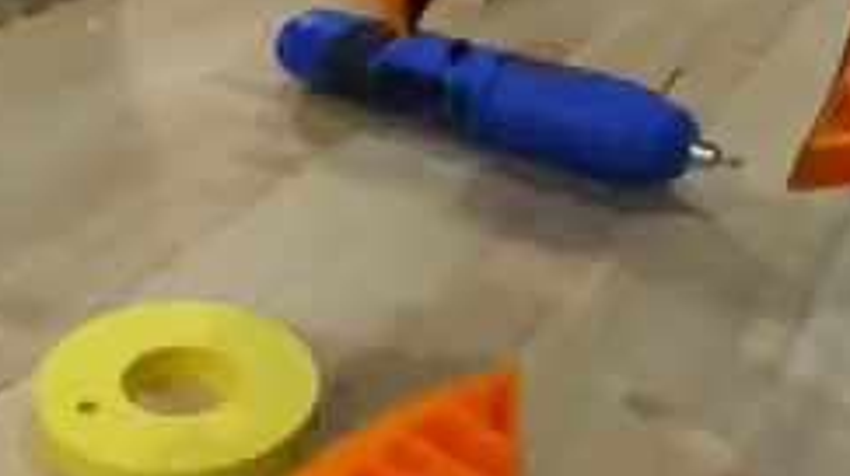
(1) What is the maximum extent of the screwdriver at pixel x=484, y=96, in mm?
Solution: 221 millimeters
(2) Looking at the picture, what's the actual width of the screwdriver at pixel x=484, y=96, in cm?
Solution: 4.7 centimeters
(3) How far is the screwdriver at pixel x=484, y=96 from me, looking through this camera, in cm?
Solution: 58.2 centimeters
